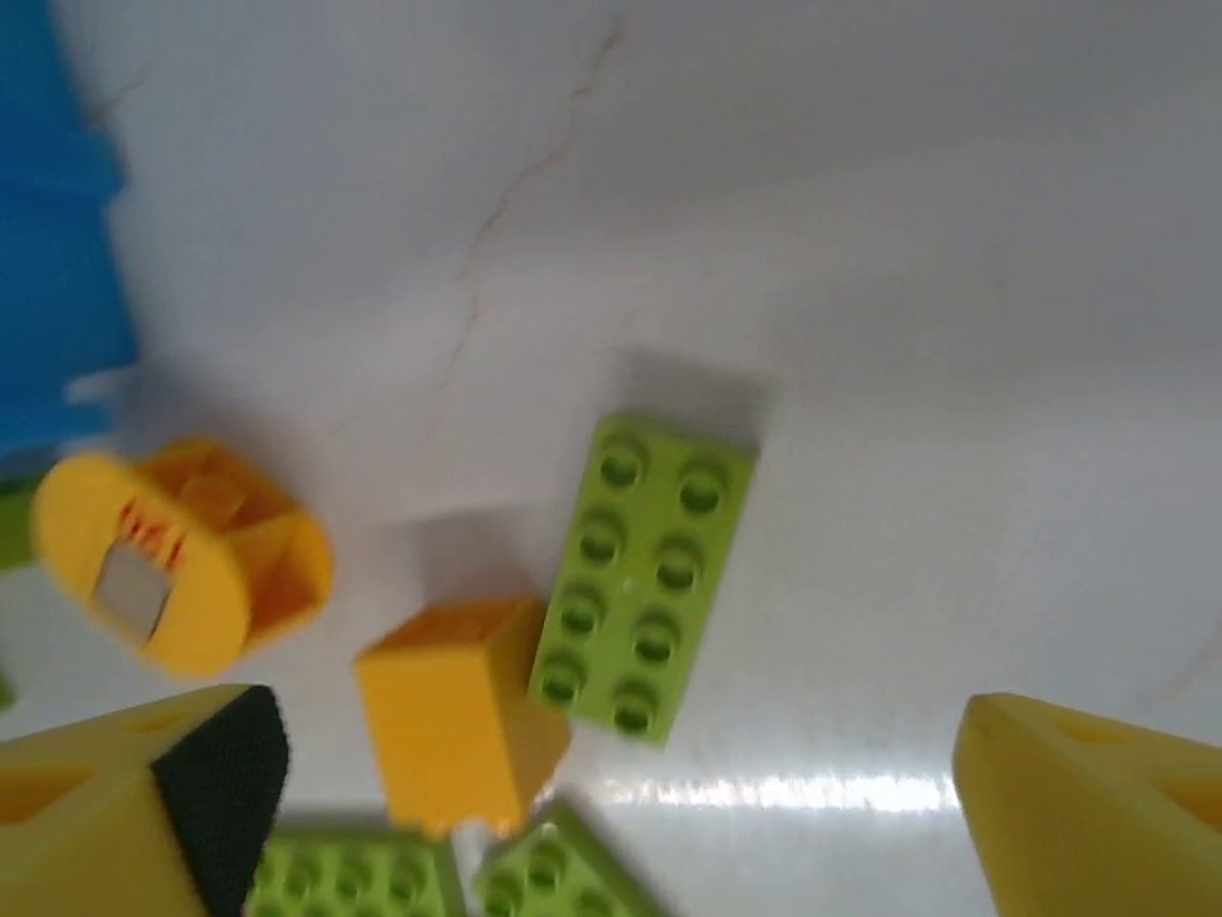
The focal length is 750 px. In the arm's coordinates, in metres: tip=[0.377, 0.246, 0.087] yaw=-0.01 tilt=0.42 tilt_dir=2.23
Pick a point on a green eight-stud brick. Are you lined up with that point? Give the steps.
Green eight-stud brick: at (644, 575)
Where the gripper would land: (693, 590)
Offset right in the image ≈ -0.010 m
Offset up in the image ≈ 0.002 m
Image right, in the arm's axes = (cos(yaw), sin(yaw)) = (cos(-0.01), sin(-0.01)) = (1.000, -0.010)
Image up, in the arm's axes = (-sin(yaw), cos(yaw)) = (0.010, 1.000)
Move = offset right × image right + offset up × image up = -0.010 × (1.000, -0.010) + 0.002 × (0.010, 1.000) = (-0.010, 0.002) m
Goal = tip + move = (0.377, 0.246) + (-0.010, 0.002) = (0.367, 0.248) m
Distance to move = √((-0.010)² + 0.002²) = 0.010 m
Lined up (within 0.02 m)? 0.010 < 0.02, so yes
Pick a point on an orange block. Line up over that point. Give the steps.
Orange block: at (453, 717)
Where the gripper would land: (693, 590)
Offset right in the image ≈ -0.047 m
Offset up in the image ≈ -0.027 m
Image right, in the arm's axes = (cos(yaw), sin(yaw)) = (cos(-0.01), sin(-0.01)) = (1.000, -0.010)
Image up, in the arm's axes = (-sin(yaw), cos(yaw)) = (0.010, 1.000)
Move = offset right × image right + offset up × image up = -0.047 × (1.000, -0.010) + (-0.027) × (0.010, 1.000) = (-0.047, -0.027) m
Goal = tip + move = (0.377, 0.246) + (-0.047, -0.027) = (0.330, 0.219) m
Distance to move = √((-0.047)² + (-0.027)²) = 0.054 m
Already lined up (within 0.02 m)? 0.054 ≥ 0.02, so no
